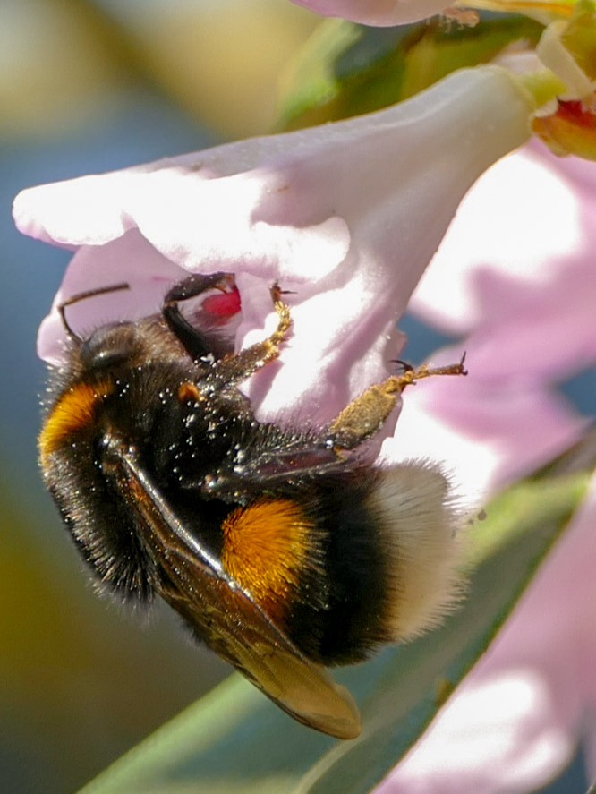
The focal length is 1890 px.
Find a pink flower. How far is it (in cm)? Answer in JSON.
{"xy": [290, 232], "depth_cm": 7.8}
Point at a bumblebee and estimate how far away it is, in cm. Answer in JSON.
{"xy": [243, 502], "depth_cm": 7.9}
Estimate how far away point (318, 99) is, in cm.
9.0
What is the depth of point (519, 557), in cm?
8.7
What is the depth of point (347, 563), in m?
0.080
